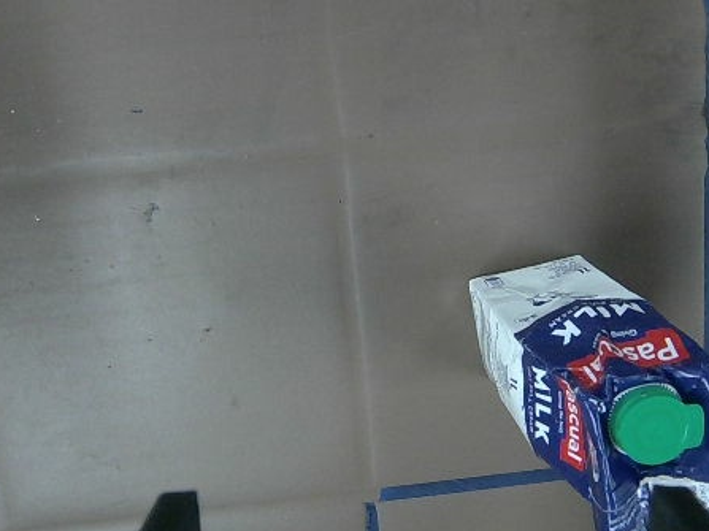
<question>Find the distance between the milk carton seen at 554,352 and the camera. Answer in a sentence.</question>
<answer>It's about 337 millimetres away.</answer>
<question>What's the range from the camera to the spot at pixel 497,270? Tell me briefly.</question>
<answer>Depth: 473 millimetres.</answer>
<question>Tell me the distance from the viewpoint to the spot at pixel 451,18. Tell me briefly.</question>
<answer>Estimated at 436 millimetres.</answer>
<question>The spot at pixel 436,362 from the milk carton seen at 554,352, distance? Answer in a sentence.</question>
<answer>I get 154 millimetres.</answer>
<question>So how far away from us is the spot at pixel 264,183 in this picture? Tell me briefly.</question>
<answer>Approximately 454 millimetres.</answer>
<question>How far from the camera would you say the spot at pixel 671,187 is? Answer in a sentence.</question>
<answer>The camera is 466 millimetres from the spot at pixel 671,187.</answer>
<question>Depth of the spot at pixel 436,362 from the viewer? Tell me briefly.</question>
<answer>Roughly 485 millimetres from the viewpoint.</answer>
